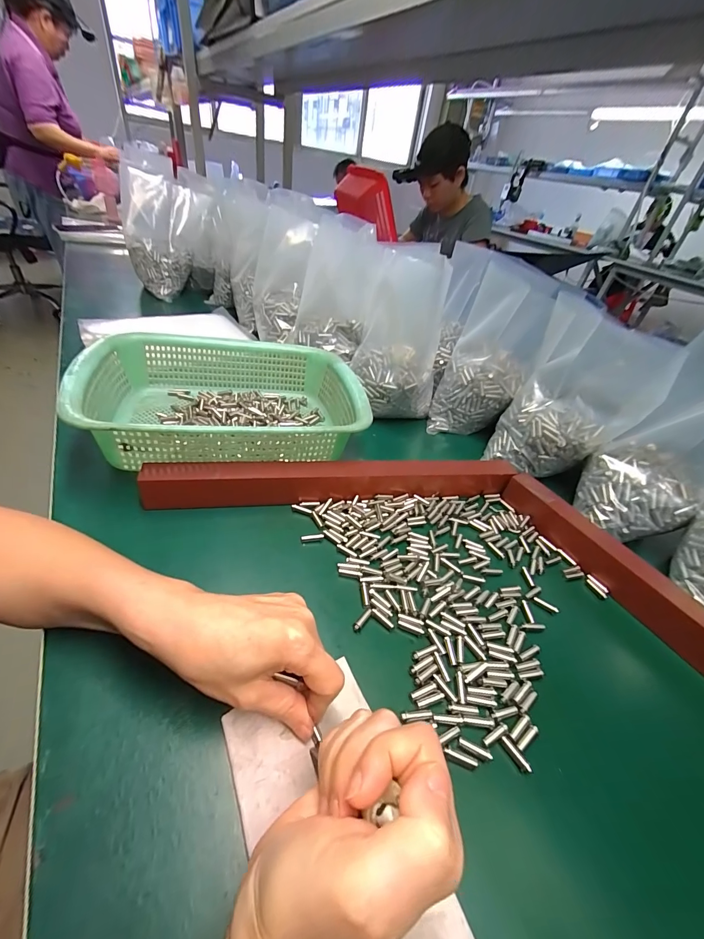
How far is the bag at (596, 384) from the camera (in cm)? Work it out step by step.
Edges: (610, 317), (533, 476)
True size ≈ 21.3 cm
Size in the image = √((610 - 533)² + (476 - 317)²) = 177 px
Focal length ≈ 360 px
Depth = focal length × true size / size in the image = 360 × 21.3 / 177 = 43.3 cm
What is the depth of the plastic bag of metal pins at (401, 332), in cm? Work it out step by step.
Edges: (412, 245), (386, 418)
True size ≈ 24.3 cm
Size in the image = √((412 - 386)² + (418 - 245)²) = 175 px
Depth = focal length × true size / size in the image = 360 × 24.3 / 175 = 50.0 cm
